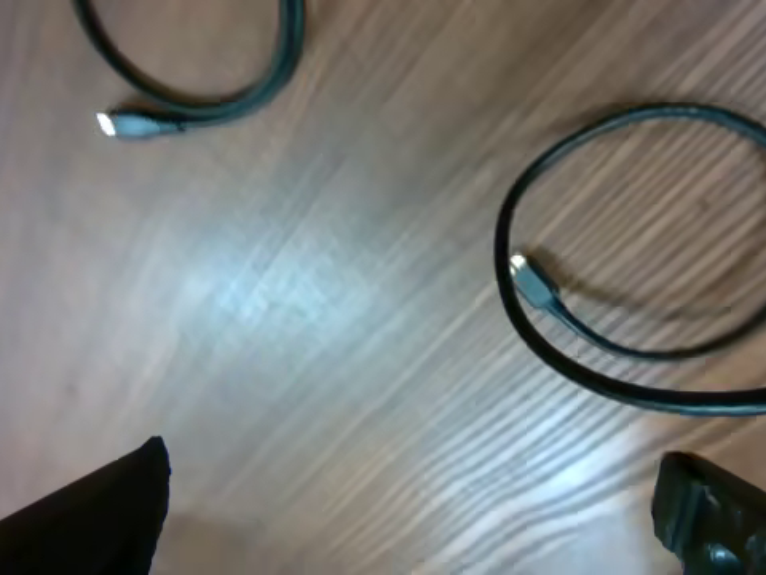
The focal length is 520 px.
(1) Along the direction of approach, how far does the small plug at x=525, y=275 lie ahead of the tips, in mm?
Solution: Roughly 154 mm.
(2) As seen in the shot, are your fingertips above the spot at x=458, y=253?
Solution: No.
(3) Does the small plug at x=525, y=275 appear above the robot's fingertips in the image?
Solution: Yes.
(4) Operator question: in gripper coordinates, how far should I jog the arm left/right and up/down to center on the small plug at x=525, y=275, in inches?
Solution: Right: 1.9 in; down: 1.0 in.
